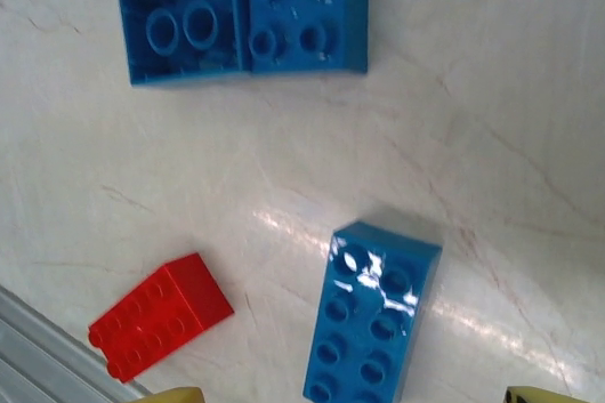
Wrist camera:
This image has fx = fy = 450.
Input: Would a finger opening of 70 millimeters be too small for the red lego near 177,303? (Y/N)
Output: N.
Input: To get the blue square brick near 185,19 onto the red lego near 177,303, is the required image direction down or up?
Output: down
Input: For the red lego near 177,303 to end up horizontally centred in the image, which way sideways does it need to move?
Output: right
